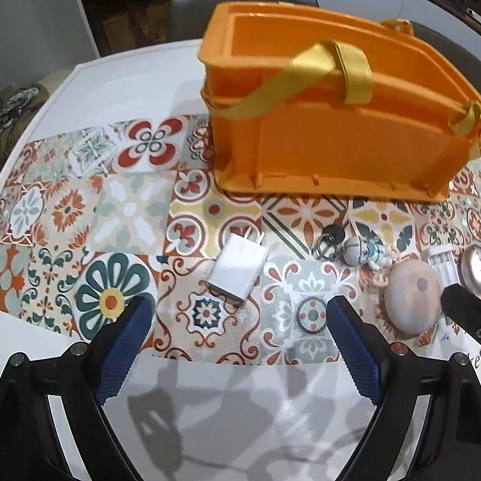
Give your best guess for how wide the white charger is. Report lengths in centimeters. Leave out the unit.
3.6
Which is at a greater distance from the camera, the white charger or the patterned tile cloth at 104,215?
patterned tile cloth
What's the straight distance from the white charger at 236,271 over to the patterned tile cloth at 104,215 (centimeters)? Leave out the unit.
16.2
